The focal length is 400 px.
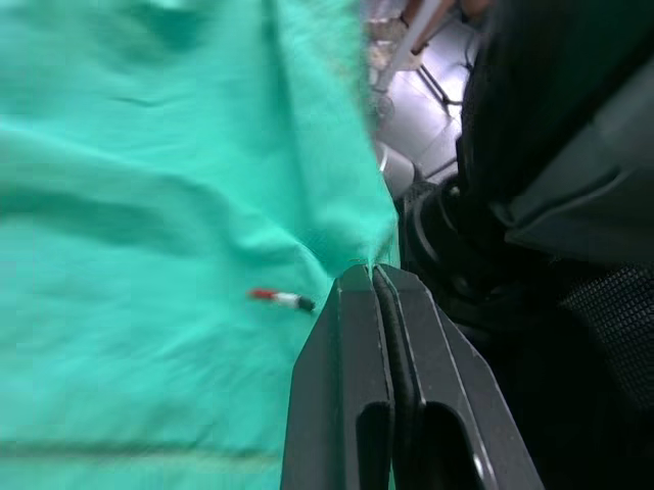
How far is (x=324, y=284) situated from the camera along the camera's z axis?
0.107 meters

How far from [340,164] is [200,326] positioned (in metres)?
0.063

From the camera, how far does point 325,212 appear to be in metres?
0.118

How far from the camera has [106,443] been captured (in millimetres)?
85

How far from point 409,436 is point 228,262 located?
0.070 meters

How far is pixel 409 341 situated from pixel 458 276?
0.604 feet

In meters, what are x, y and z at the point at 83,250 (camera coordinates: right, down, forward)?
(-0.063, 0.002, 0.104)

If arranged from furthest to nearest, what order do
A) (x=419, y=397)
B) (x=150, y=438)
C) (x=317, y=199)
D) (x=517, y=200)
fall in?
1. (x=517, y=200)
2. (x=317, y=199)
3. (x=150, y=438)
4. (x=419, y=397)

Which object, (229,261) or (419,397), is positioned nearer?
(419,397)

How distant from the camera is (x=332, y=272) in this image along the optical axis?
0.371ft

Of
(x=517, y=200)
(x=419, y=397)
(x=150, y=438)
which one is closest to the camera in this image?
(x=419, y=397)

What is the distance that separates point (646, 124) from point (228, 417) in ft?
0.477

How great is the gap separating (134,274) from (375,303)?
2.63 inches

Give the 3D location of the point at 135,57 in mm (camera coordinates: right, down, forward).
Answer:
(-70, -69, 146)

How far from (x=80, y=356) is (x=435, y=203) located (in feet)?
0.648

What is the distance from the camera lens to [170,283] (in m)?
0.106

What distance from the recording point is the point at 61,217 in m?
0.106

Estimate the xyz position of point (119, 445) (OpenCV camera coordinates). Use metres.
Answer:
(-0.045, 0.044, 0.085)

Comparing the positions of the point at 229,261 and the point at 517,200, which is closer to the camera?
the point at 229,261

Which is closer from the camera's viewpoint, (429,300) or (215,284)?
(429,300)

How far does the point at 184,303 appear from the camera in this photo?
0.105 meters

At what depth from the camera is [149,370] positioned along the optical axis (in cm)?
9.3

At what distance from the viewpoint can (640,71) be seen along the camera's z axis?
12.0 cm
